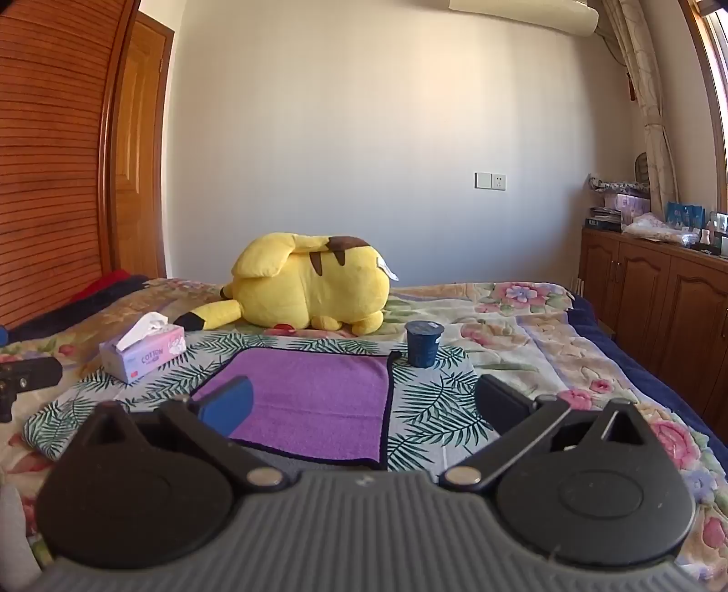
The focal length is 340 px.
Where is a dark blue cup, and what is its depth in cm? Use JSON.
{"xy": [423, 343], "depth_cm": 55.9}
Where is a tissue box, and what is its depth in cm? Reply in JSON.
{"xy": [141, 353], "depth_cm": 47.5}
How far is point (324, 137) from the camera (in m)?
1.649
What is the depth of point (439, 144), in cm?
160.2
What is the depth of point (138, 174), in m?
1.520
